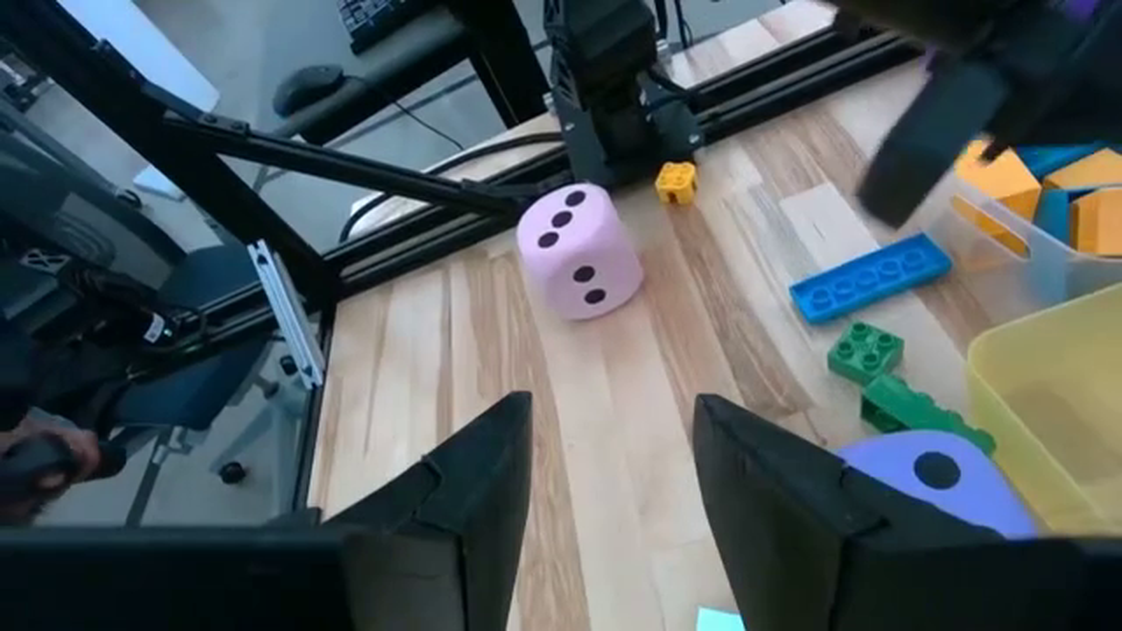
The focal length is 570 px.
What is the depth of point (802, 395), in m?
0.370
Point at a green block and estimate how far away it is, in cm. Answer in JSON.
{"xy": [866, 353], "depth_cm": 34.6}
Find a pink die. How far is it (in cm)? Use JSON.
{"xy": [574, 246], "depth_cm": 41.9}
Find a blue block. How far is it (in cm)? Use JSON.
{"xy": [905, 263], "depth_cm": 38.0}
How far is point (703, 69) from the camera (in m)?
0.619
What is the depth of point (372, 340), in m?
0.569
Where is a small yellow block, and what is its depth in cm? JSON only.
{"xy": [675, 183], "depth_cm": 50.3}
